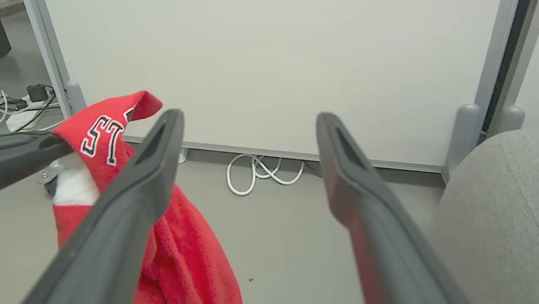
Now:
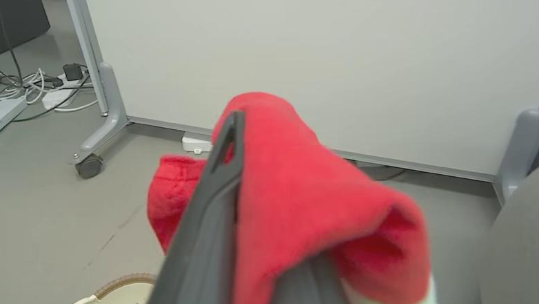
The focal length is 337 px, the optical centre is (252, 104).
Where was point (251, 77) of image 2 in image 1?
[217, 88]
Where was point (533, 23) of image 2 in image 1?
[462, 27]
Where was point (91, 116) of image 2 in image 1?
hidden
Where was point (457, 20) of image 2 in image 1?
[397, 28]
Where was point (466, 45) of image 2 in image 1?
[407, 50]
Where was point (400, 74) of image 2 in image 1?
[352, 78]
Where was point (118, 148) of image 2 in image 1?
hidden
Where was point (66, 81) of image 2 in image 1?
[30, 103]
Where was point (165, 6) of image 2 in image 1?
[130, 24]
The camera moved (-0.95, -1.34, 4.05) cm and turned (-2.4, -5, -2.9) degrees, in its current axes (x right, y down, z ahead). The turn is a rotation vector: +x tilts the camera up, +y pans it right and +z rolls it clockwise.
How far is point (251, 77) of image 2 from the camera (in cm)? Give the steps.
Match in image 1: (217, 88)
Lens distortion: small
With the camera's turn undone = (217, 88) rotated by (2.4, 5, 2.9) degrees = (248, 73)
Shift in y = 73 - 77 = -4 px, too small to triangulate
Estimated depth ≈ 75.0 cm
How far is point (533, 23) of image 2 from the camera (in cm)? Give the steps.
Match in image 1: (462, 27)
Lens distortion: too large to triangulate
Estimated depth ≈ 51.4 cm
